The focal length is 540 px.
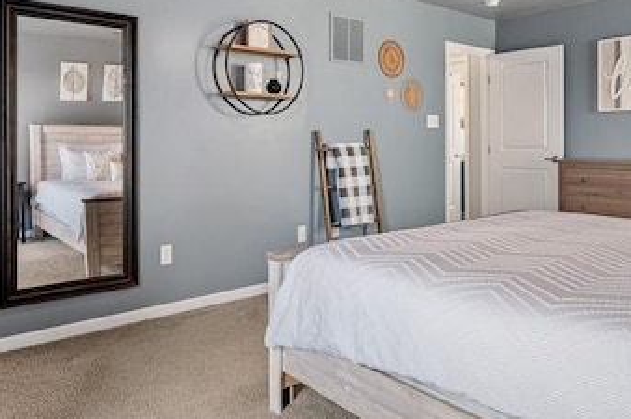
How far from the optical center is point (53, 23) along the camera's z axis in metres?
2.81

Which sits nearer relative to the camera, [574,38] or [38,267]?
[38,267]

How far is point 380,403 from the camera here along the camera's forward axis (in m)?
1.84

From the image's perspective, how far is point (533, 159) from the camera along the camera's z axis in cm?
522

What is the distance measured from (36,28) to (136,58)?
57 cm

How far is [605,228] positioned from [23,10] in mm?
3114

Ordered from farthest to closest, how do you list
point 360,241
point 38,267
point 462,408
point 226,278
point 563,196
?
point 563,196
point 226,278
point 38,267
point 360,241
point 462,408

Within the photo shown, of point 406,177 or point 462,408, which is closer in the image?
point 462,408

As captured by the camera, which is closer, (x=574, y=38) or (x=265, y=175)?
(x=265, y=175)

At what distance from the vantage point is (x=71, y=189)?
9.90 feet

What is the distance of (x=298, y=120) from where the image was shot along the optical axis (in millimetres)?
4037

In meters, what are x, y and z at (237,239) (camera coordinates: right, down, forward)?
(-0.56, 0.19, 3.79)

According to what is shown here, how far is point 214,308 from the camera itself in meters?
3.63

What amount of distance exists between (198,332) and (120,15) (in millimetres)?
1922

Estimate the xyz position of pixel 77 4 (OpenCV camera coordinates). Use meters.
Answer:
(-1.37, -1.18, 2.91)

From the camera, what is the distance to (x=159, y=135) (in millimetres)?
3307

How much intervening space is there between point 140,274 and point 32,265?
632mm

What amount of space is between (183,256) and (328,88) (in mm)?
1734

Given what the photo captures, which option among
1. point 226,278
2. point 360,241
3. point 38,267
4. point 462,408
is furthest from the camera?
point 226,278

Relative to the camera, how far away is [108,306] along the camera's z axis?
3.24 m

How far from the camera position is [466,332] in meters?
1.53

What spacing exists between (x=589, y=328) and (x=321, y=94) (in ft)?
10.2

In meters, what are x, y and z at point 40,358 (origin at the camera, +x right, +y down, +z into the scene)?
(-1.41, 0.74, 2.78)
